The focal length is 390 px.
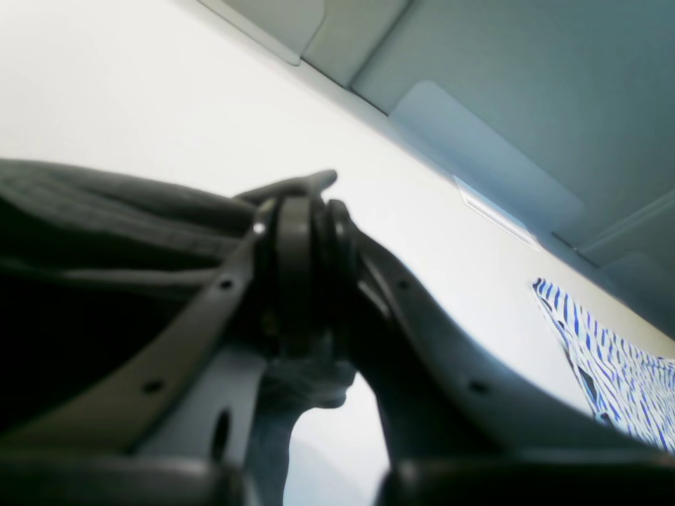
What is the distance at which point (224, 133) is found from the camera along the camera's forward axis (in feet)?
1.333

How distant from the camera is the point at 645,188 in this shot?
93.7cm

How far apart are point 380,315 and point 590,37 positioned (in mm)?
860

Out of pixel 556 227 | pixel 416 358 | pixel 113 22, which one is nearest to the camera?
pixel 416 358

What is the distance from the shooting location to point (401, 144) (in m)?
0.769

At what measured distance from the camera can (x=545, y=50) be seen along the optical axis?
0.722m

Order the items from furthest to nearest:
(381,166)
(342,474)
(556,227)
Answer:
(556,227)
(381,166)
(342,474)

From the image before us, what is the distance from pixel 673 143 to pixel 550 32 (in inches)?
15.66

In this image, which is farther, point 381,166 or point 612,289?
point 612,289

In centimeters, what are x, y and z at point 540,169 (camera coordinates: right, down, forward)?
(45.2, -18.7, 90.0)

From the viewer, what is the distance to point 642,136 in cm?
84.4

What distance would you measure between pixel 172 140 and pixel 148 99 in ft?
0.185

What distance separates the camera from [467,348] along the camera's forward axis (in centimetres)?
6.6

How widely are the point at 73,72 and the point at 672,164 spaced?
111.9cm

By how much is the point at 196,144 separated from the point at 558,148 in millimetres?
796

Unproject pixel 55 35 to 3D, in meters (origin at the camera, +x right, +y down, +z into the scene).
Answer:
(-0.255, -0.197, 0.327)

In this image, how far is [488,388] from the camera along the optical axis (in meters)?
0.058

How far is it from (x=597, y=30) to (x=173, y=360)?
89.7 centimetres

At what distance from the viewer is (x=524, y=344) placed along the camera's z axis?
0.575 metres

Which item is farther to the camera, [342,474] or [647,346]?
[647,346]

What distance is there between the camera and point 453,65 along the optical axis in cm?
73.8

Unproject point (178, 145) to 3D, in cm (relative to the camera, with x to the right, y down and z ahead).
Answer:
(-14.8, -10.0, 34.8)

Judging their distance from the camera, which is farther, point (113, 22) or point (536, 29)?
point (536, 29)
